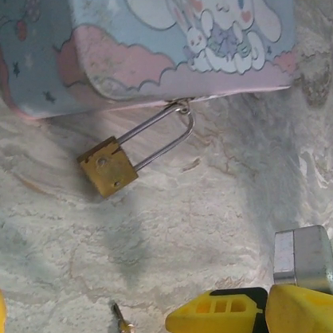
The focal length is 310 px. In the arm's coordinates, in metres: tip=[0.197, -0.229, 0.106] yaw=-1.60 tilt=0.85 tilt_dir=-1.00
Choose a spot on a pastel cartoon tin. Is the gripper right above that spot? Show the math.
Pastel cartoon tin: at (142, 42)
Going straight down, the gripper lands at: (11, 252)
Offset right in the image ≈ 0.018 m
Offset up in the image ≈ 0.088 m
Image right, in the arm's axes = (cos(yaw), sin(yaw)) = (cos(-1.60), sin(-1.60)) = (-0.029, -1.000)
Image up, in the arm's axes = (-sin(yaw), cos(yaw)) = (1.000, -0.029)
Move = offset right × image right + offset up × image up = 0.018 × (-0.029, -1.000) + 0.088 × (1.000, -0.029) = (0.087, -0.021) m
New position = tip + move = (0.197, -0.229) + (0.087, -0.021) = (0.284, -0.250) m
Distance to move = √(0.087² + (-0.021)²) = 0.089 m
Lined up (within 0.02 m)? 0.089 ≥ 0.02, so no
